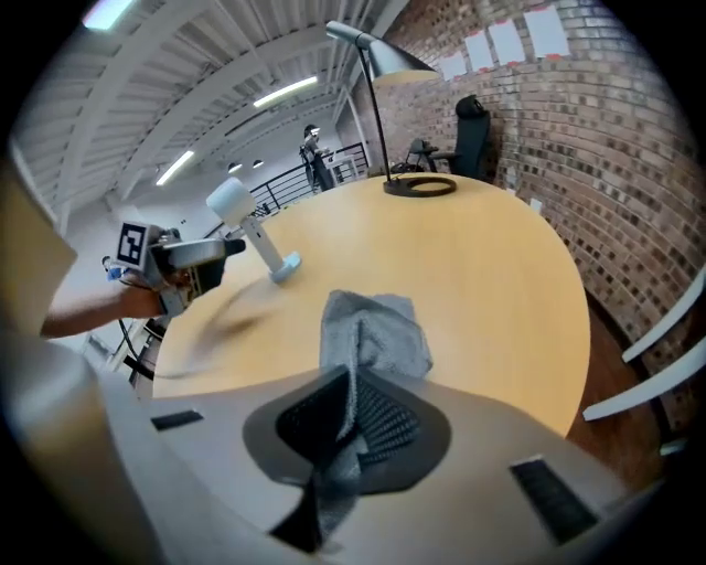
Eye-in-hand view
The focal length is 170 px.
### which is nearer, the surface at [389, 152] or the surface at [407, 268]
surface at [407, 268]

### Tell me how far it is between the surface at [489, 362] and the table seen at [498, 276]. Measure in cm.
9.8

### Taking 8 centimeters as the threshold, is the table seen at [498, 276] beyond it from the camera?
yes

